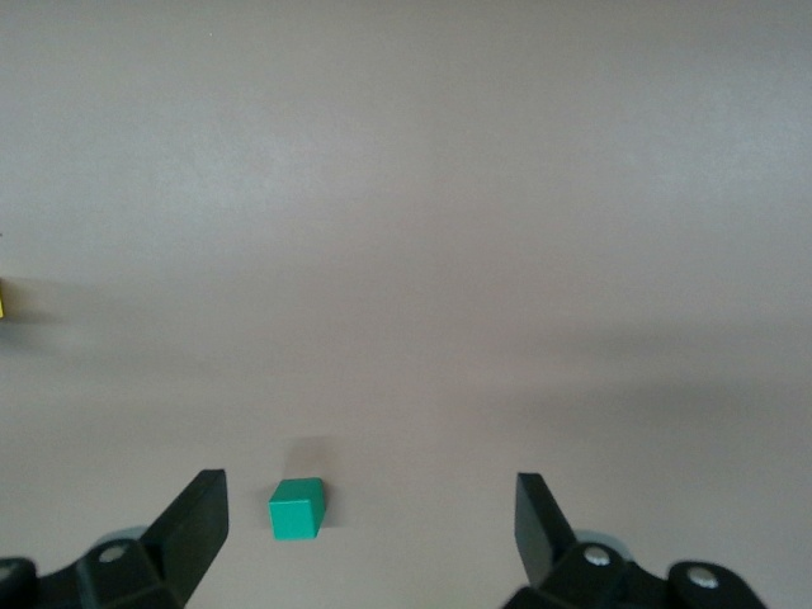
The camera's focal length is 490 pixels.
> you need to point at the green cube - up or down in your camera picture? Tell me briefly.
Camera frame says down.
> Is the green cube sitting left or right of the fingertips? Tell me briefly.
That's left.
> Along the gripper's axis, how far is the green cube ahead of the jaws? Tell me briefly.
The green cube is 0.363 meters ahead.
